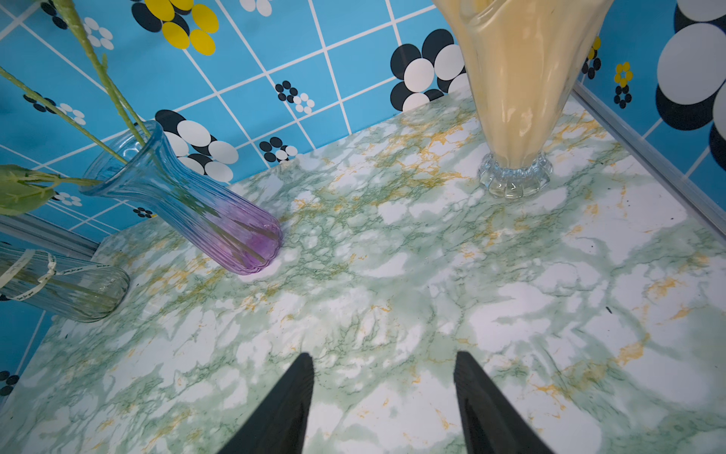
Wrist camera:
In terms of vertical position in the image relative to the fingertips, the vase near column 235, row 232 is further up.
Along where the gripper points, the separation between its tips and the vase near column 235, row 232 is 0.251 meters.
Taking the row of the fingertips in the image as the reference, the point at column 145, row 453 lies below it.
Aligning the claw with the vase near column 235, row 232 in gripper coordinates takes 0.204 meters left and 0.085 meters down.
